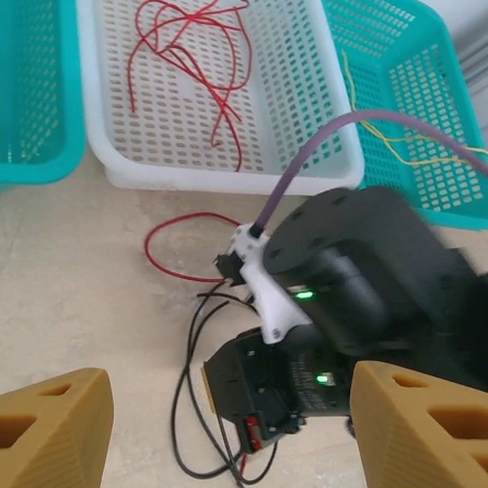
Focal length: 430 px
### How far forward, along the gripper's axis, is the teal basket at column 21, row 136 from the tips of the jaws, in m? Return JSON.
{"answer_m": 0.286}

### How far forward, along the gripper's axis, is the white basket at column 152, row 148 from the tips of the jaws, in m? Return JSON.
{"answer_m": 0.351}

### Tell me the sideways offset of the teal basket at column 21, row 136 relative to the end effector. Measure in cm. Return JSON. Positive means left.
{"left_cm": 17.5}

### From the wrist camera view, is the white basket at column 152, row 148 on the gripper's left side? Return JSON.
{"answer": true}

